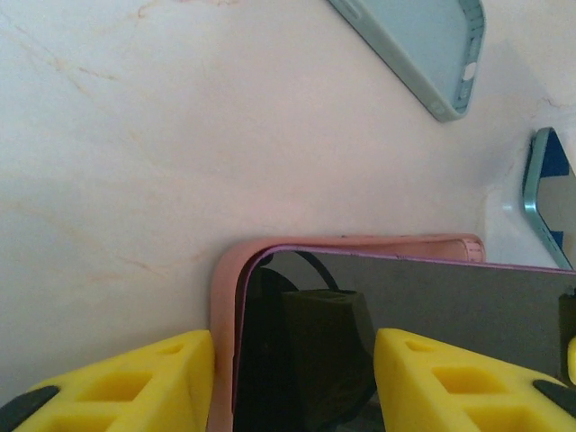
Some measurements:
Pixel (556, 166) has a depth from the camera of 25.7 cm.
Pixel (474, 211) has a depth from the camera of 19.9 cm.
Pixel (158, 310) has a depth from the camera of 9.1 cm.
Pixel (124, 304) has a depth from the camera of 8.7 cm.
